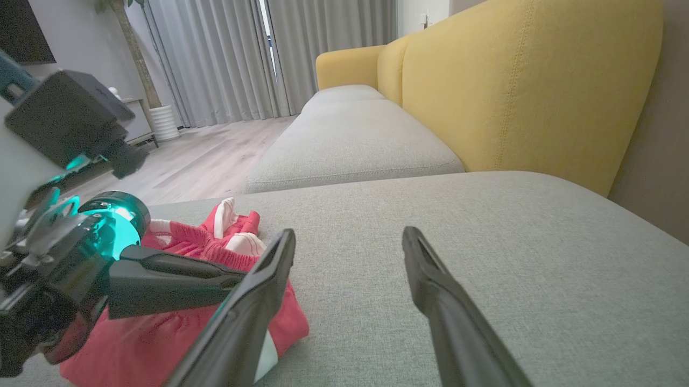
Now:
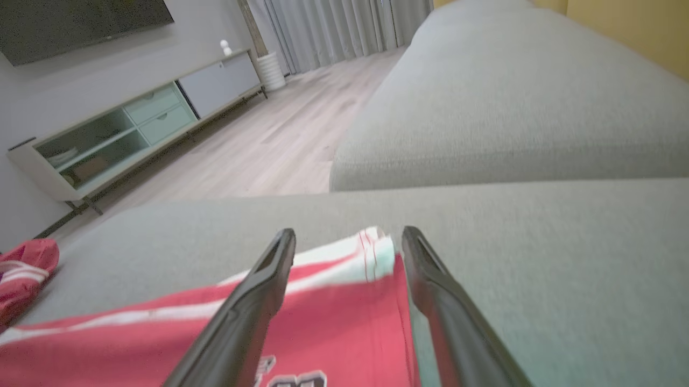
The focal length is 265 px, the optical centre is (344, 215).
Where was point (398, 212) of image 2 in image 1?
[293, 191]
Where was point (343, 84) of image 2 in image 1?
[242, 140]
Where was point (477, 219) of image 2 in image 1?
[331, 189]
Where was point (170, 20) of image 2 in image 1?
[50, 60]
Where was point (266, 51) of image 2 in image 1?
[159, 103]
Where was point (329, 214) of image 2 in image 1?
[252, 196]
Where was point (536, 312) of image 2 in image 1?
[348, 208]
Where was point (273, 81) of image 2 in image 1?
[166, 132]
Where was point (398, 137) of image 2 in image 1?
[292, 166]
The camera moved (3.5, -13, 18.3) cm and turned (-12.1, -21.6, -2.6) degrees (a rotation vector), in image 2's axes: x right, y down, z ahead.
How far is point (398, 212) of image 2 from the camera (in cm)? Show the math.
In image 1: (293, 191)
Lens distortion: small
Corrected for the turn = (293, 191) rotated by (12.1, 21.6, 2.6) degrees = (397, 132)
Parallax in y = 132 - 212 = -80 px
Pixels from centre = 132 - 215 = -83 px
Depth = (focal length · move down - pixels from centre · move ahead) / parallax = (265 · (-13) - (-83) · 18.3) / (-80) = (-3445 - (-1518.9)) / (-80) = -1926.1 / (-80) = 24.1 cm
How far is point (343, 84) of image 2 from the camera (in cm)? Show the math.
In image 1: (242, 140)
Lens distortion: small
Corrected for the turn = (242, 140) rotated by (12.1, 21.6, 2.6) degrees = (348, 79)
Parallax in x = 348 - 343 = 5 px, too small to triangulate
Depth ≈ 231.3 cm
